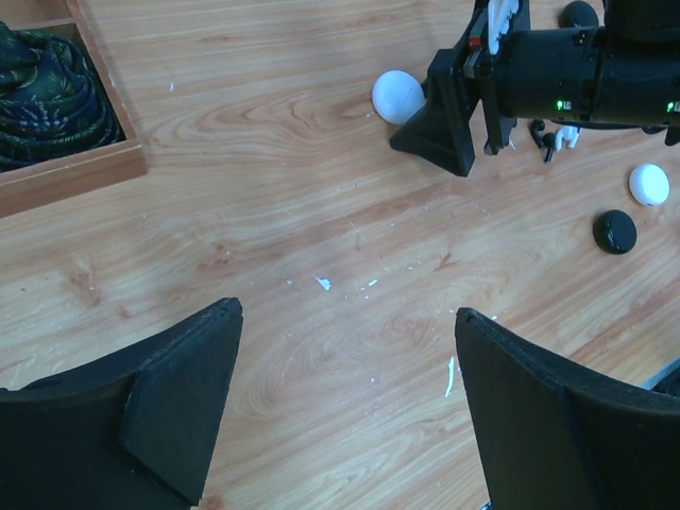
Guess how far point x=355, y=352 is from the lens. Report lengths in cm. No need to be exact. 33cm.
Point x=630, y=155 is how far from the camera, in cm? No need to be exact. 49cm.
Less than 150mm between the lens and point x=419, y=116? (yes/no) No.
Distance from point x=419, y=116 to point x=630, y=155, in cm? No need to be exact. 34cm.
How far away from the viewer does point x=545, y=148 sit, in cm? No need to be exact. 44cm.
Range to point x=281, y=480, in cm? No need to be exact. 30cm.
